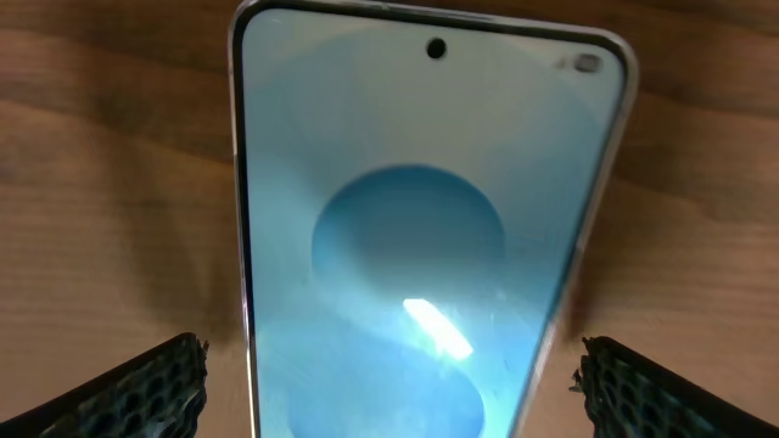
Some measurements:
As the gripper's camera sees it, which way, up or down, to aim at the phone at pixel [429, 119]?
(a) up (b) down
a
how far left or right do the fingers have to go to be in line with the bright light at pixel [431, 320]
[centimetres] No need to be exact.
right: 1 cm
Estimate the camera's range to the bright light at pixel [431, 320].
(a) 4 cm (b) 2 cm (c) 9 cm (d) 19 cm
c
